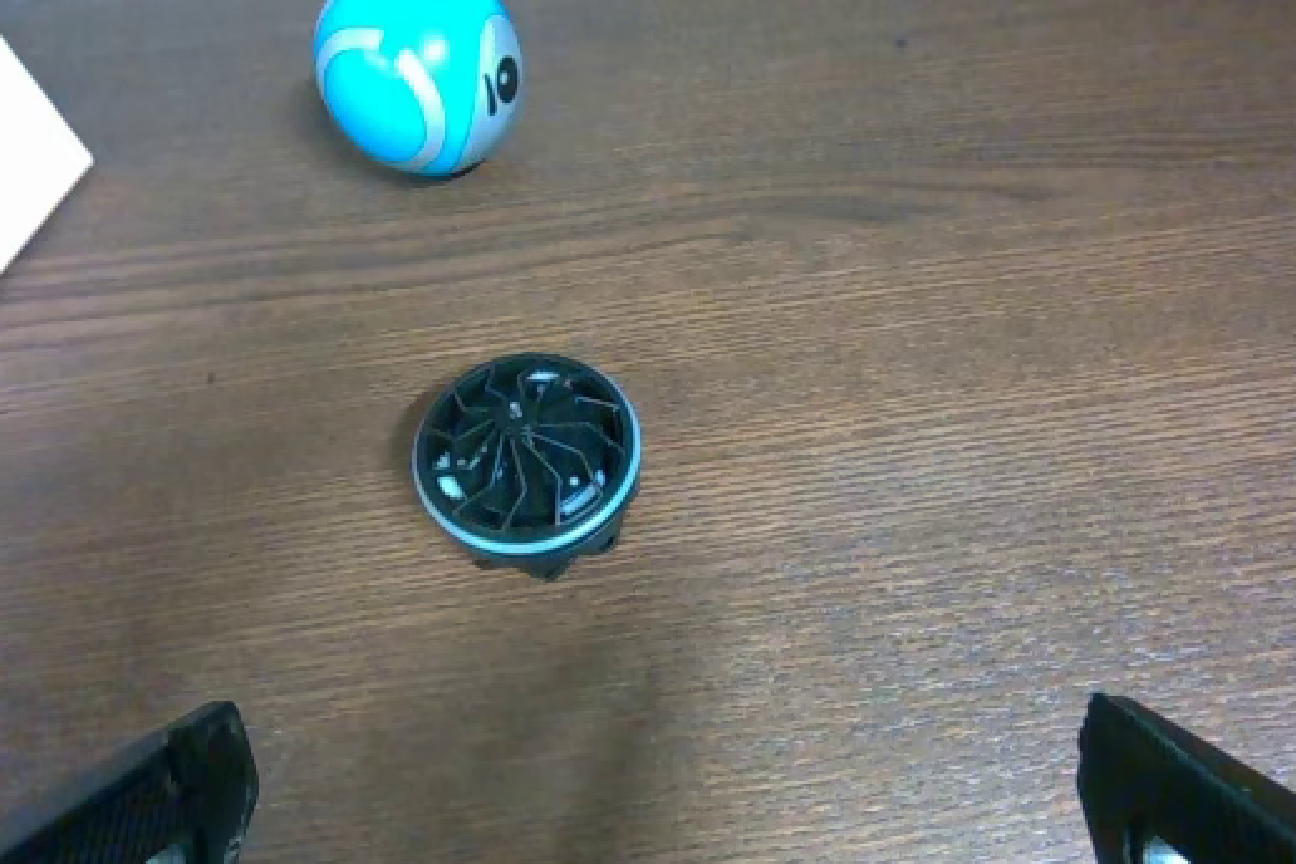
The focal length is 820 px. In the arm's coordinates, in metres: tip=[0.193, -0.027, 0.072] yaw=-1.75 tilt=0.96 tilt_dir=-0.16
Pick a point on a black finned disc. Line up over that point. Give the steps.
Black finned disc: at (526, 465)
Where the gripper would land: (651, 826)
Gap right in the picture ≈ -0.028 m
Gap up in the picture ≈ 0.072 m
Picture right, in the arm's axes = (cos(yaw), sin(yaw)) = (cos(-1.75), sin(-1.75)) = (-0.178, -0.984)
Picture up, in the arm's axes = (-sin(yaw), cos(yaw)) = (0.984, -0.178)
Move = gap right * picture right + gap up * picture up = -0.028 * (-0.178, -0.984) + 0.072 * (0.984, -0.178) = (0.076, 0.015) m
Goal = tip + move = (0.193, -0.027) + (0.076, 0.015) = (0.269, -0.012) m
Length of the move = sqrt(0.076^2 + 0.015^2) = 0.077 m
Already lined up (within 0.02 m)? 0.077 >= 0.02, so no
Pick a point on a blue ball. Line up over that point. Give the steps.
Blue ball: at (418, 59)
Where the gripper would land: (651, 826)
Gap right in the picture ≈ -0.064 m
Gap up in the picture ≈ 0.183 m
Picture right, in the arm's axes = (cos(yaw), sin(yaw)) = (cos(-1.75), sin(-1.75)) = (-0.178, -0.984)
Picture up, in the arm's axes = (-sin(yaw), cos(yaw)) = (0.984, -0.178)
Move = gap right * picture right + gap up * picture up = -0.064 * (-0.178, -0.984) + 0.183 * (0.984, -0.178) = (0.191, 0.030) m
Goal = tip + move = (0.193, -0.027) + (0.191, 0.030) = (0.384, 0.003) m
Length of the move = sqrt(0.191^2 + 0.030^2) = 0.193 m
Already lined up (within 0.02 m)? 0.193 >= 0.02, so no
